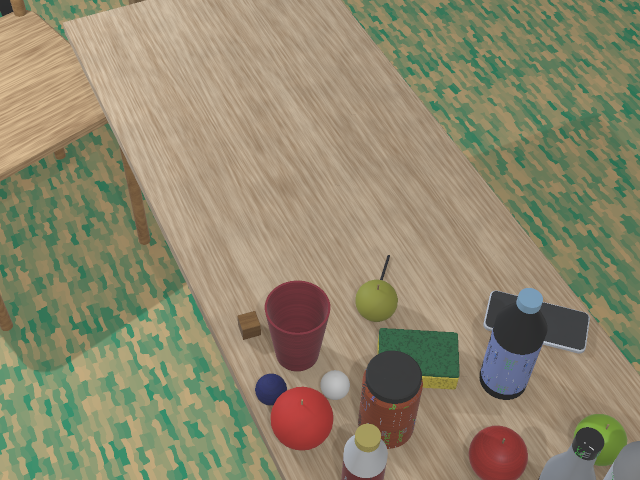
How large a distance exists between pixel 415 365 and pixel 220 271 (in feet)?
1.252

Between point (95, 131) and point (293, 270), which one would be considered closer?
point (293, 270)

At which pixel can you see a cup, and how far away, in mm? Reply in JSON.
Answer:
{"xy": [297, 316], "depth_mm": 1299}

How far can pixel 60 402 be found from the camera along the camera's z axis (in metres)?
1.997

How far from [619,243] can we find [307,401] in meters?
1.371

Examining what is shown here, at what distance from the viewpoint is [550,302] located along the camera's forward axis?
1377 millimetres

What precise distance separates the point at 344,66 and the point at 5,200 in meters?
1.085

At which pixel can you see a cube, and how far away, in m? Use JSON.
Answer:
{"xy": [249, 325], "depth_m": 1.308}

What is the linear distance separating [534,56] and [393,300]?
5.403ft

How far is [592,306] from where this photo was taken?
218.5 centimetres

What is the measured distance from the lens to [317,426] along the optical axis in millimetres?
1172

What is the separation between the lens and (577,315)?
1353 mm

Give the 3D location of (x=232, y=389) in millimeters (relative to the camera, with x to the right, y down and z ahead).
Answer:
(-190, 325, 2026)

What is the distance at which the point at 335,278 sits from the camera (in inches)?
54.96

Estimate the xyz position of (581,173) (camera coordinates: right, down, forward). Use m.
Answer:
(0.688, -0.175, 2.453)

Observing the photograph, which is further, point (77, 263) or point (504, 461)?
point (77, 263)

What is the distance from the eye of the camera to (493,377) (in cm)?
124.4

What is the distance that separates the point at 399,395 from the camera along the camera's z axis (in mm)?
1122
